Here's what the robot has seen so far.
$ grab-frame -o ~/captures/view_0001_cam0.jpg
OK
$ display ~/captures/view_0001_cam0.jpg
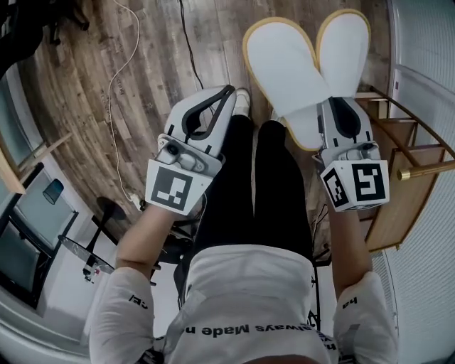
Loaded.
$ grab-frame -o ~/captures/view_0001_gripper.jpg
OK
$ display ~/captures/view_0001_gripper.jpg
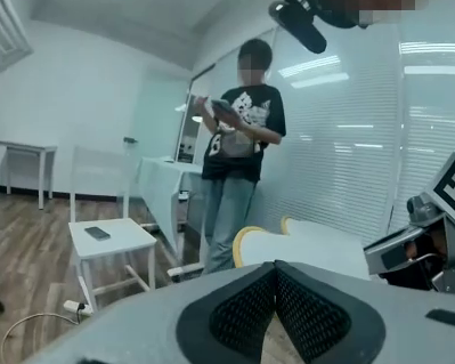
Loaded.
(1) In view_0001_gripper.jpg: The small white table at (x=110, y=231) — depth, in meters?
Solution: 0.86m
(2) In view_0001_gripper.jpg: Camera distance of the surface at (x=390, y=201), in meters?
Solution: 0.61m
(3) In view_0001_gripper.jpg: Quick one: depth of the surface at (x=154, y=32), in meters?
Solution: 2.37m
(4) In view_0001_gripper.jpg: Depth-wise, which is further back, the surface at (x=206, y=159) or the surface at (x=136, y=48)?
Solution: the surface at (x=136, y=48)
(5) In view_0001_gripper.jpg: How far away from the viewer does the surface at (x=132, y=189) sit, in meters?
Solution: 2.72m
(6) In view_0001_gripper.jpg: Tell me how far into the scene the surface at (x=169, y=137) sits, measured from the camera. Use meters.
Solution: 2.91m
